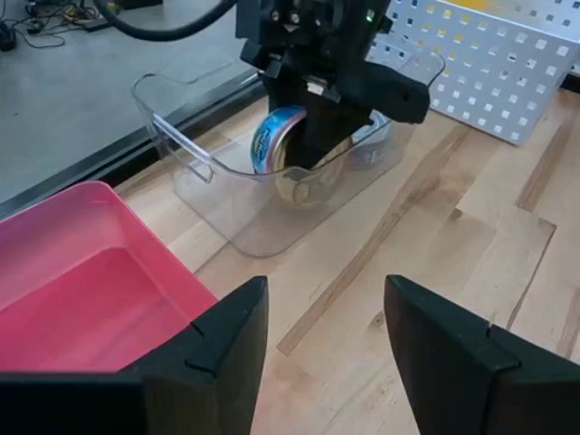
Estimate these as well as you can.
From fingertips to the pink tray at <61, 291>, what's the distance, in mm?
Roughly 281 millimetres.
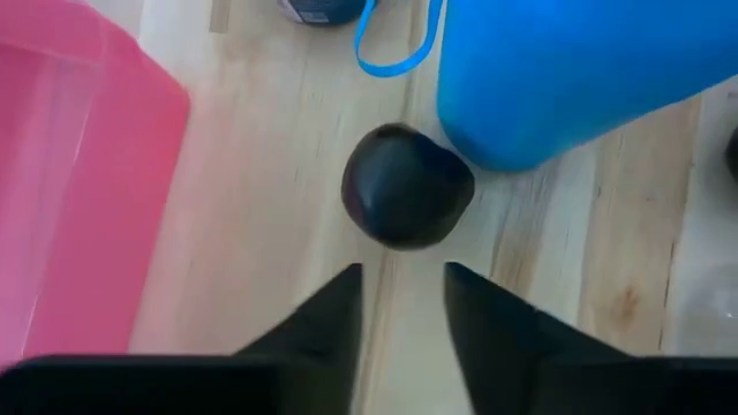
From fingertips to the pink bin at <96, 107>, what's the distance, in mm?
Roughly 142 millimetres.
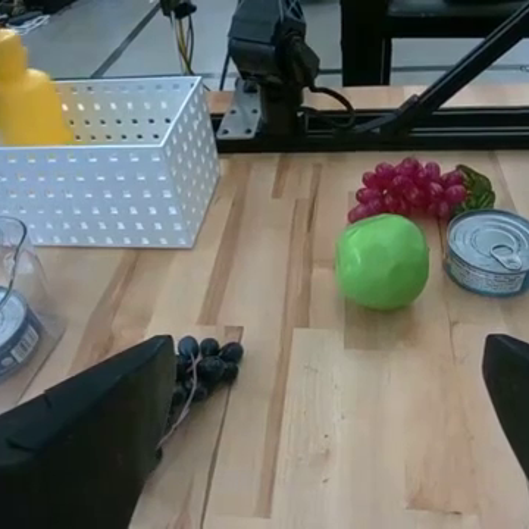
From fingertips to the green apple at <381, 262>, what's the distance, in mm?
Roughly 272 millimetres.
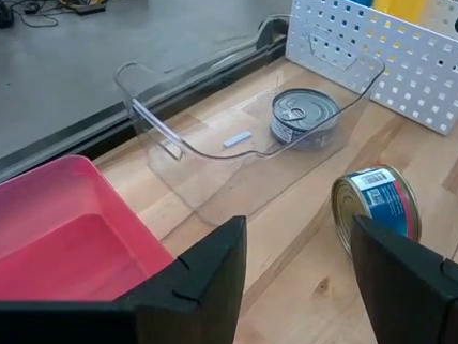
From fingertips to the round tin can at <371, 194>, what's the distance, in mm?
Roughly 185 millimetres.
